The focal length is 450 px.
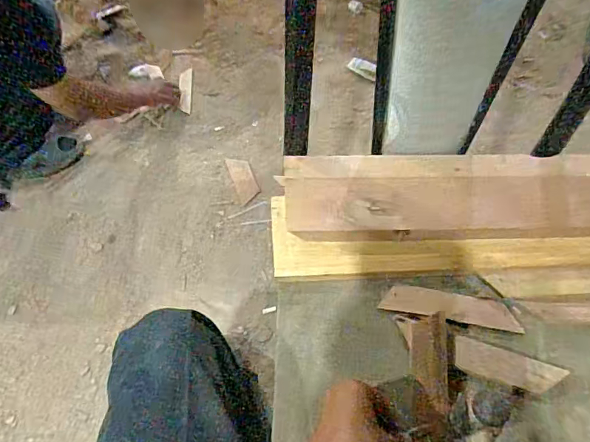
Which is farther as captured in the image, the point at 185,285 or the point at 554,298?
the point at 185,285

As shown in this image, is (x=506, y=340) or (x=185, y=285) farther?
(x=185, y=285)

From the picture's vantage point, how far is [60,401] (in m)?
0.830

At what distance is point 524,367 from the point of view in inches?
18.57

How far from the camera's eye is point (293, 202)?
531 mm

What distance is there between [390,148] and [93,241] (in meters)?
0.733

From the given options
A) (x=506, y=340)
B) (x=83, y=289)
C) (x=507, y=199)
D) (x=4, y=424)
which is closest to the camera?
(x=506, y=340)

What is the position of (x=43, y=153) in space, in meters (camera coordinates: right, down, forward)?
(-0.607, -0.163, 1.087)

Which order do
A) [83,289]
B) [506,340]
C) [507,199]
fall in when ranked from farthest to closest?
[83,289], [507,199], [506,340]

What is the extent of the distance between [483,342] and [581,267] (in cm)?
15.4

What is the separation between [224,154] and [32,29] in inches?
20.20

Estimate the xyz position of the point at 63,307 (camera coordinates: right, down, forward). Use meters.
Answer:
(-0.477, 0.177, 0.928)

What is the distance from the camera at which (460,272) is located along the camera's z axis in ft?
1.719

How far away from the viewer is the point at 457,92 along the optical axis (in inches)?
21.00

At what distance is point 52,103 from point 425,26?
960mm

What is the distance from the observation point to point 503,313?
51.5cm

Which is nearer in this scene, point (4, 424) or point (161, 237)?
point (4, 424)

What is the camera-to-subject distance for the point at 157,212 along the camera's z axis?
3.473 feet

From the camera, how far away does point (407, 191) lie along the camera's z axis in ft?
1.789

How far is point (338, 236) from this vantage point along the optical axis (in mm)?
521

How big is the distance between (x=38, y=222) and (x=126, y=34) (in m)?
0.650

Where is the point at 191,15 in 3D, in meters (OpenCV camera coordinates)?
(-0.321, -0.636, 1.393)

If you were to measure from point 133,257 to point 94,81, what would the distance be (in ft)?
1.706
